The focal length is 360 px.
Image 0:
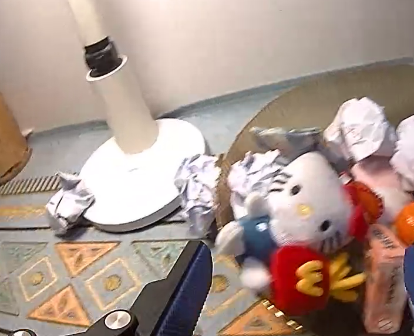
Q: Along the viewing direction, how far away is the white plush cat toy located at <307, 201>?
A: About 18.7 cm
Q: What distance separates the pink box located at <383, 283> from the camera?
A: About 17.3 cm
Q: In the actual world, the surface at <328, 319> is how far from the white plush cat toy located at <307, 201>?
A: About 7.0 cm
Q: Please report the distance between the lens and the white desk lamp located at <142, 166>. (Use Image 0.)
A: About 38.5 cm
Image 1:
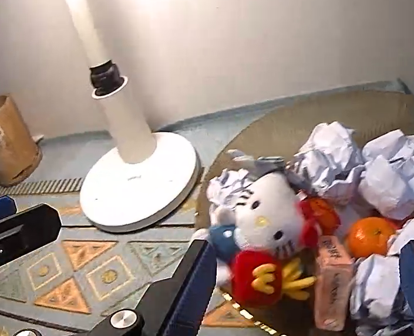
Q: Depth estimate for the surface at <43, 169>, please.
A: About 55.1 cm
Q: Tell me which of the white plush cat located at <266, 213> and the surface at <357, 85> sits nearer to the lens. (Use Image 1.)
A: The white plush cat located at <266, 213>
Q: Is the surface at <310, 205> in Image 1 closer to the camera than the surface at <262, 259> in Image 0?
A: No
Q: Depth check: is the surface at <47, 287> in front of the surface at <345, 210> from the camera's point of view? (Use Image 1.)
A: No
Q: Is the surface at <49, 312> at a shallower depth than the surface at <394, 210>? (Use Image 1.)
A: No
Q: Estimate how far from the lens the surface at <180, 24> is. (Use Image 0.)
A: About 37.8 cm
